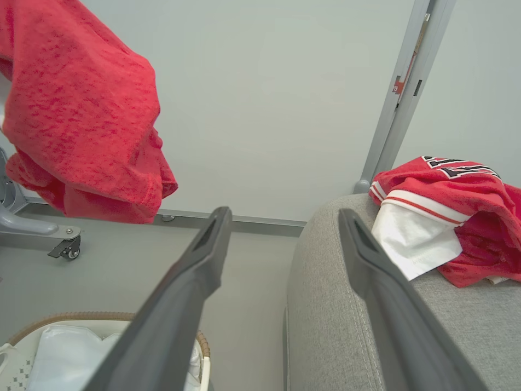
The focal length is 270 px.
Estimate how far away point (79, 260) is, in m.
0.68
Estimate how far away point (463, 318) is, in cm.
24.3
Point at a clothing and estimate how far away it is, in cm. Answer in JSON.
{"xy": [449, 190], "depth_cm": 26.0}
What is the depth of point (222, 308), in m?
0.61
